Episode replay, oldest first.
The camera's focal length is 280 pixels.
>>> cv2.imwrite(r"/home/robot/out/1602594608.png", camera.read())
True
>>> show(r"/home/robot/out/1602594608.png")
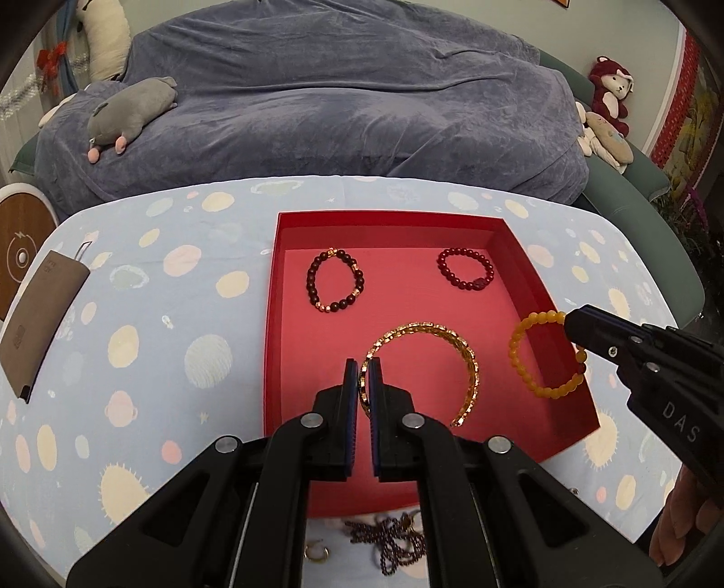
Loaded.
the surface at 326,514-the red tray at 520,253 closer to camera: the surface at 326,514
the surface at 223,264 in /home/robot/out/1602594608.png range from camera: 0.26 m
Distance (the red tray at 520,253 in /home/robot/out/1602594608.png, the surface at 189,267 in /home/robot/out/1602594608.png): 0.35 m
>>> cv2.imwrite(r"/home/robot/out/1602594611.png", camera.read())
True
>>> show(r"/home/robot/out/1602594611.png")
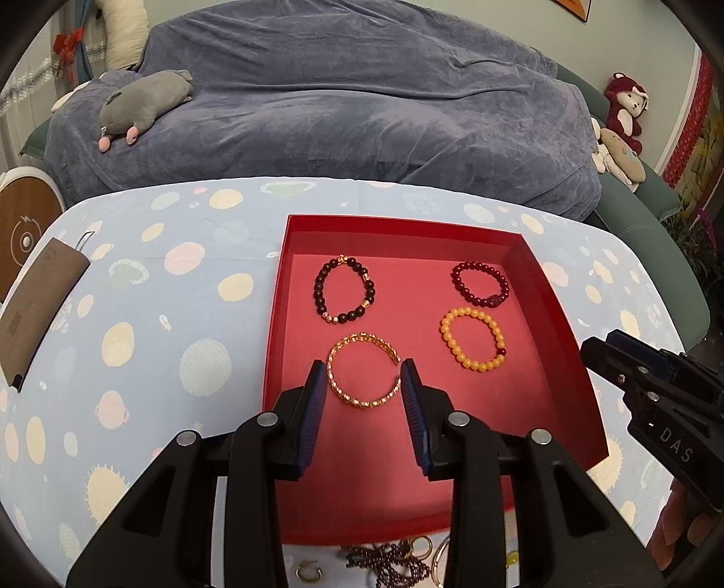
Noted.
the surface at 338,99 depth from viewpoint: 0.74 m
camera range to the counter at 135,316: 0.20 m
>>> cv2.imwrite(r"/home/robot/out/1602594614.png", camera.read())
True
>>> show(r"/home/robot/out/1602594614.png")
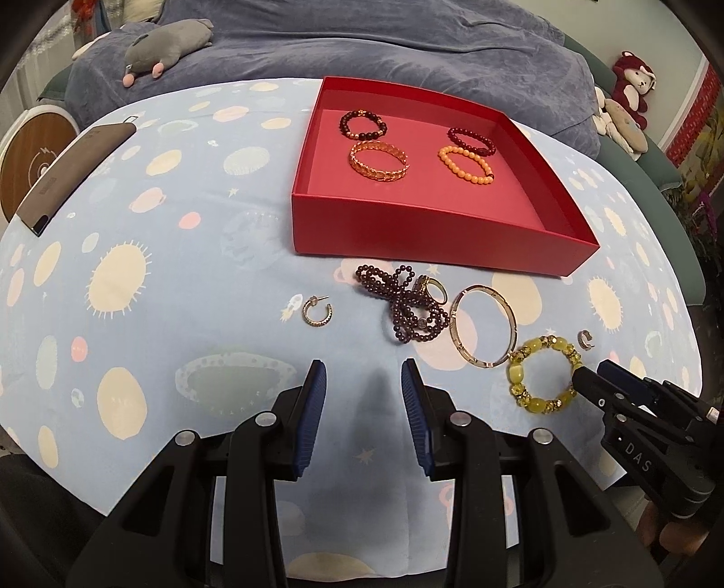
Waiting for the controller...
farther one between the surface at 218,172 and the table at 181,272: the surface at 218,172
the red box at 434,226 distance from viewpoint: 0.16 m
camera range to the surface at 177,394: 0.13 m
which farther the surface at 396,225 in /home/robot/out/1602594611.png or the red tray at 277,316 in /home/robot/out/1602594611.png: the surface at 396,225 in /home/robot/out/1602594611.png
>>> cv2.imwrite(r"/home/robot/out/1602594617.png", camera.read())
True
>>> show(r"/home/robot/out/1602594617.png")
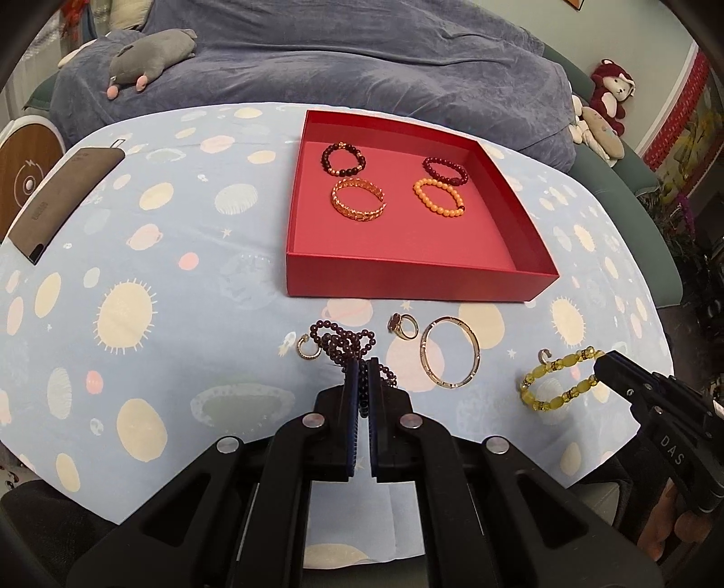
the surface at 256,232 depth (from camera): 0.23 m
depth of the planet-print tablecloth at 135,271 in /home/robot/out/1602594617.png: 0.19 m
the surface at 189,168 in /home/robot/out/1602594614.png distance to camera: 0.21 m
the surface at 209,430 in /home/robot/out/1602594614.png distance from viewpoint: 0.12 m
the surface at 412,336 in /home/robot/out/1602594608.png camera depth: 0.24 m
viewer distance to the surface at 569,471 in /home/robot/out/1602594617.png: 0.17 m
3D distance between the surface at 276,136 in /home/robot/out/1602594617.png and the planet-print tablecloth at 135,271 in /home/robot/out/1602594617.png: 0.25 m
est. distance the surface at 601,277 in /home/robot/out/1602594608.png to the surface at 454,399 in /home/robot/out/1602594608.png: 0.35 m
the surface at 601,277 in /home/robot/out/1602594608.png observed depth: 0.33 m
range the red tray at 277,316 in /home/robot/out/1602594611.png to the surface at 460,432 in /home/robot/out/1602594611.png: 0.14 m
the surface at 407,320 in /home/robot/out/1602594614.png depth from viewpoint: 0.16 m
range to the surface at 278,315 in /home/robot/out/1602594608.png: 0.22 m
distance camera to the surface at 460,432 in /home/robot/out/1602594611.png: 0.07 m
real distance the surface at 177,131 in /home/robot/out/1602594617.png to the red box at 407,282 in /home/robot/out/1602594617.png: 0.41 m
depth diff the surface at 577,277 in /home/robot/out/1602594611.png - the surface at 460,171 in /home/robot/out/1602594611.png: -0.44 m
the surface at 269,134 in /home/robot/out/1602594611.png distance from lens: 0.64 m
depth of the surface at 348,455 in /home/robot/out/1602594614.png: 0.13 m
